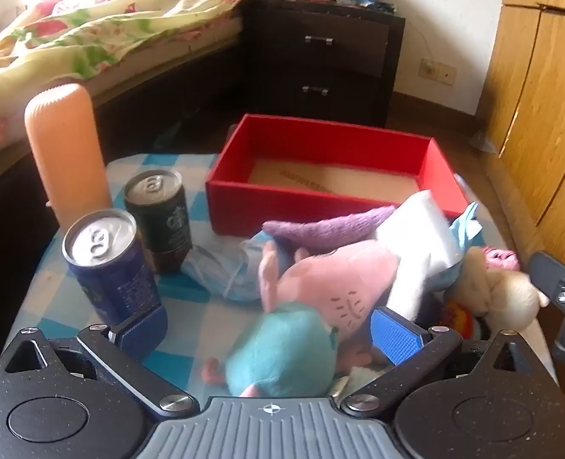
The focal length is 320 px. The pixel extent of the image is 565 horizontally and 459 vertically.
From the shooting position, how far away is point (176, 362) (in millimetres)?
236

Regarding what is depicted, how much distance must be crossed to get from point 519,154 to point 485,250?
0.770 meters

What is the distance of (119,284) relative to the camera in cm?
18.2

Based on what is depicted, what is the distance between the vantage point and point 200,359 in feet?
0.793

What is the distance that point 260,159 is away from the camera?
0.465 m

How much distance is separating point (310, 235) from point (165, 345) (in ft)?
0.519

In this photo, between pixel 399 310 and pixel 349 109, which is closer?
pixel 399 310

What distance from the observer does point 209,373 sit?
8.67 inches

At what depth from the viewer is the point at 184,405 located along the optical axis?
59 millimetres

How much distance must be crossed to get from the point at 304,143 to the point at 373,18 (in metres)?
0.705

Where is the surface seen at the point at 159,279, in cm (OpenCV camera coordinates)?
(-12.3, 4.9, 29.7)

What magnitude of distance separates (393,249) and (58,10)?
5.223ft

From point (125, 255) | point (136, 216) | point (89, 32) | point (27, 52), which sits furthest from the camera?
point (89, 32)

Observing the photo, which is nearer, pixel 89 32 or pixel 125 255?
pixel 125 255

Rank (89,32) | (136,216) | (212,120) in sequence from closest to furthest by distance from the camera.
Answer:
1. (136,216)
2. (89,32)
3. (212,120)

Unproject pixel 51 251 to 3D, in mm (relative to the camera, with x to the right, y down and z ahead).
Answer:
(-275, 25, 305)

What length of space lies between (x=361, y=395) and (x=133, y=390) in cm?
5.3

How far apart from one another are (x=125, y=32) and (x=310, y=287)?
2.162 feet

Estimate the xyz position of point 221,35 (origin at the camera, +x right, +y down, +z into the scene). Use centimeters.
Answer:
(-18.5, -61.0, 85.1)

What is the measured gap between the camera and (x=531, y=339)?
0.261m

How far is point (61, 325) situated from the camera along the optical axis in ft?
0.790

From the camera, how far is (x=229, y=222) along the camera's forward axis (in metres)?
0.337

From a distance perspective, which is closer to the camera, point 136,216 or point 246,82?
point 136,216
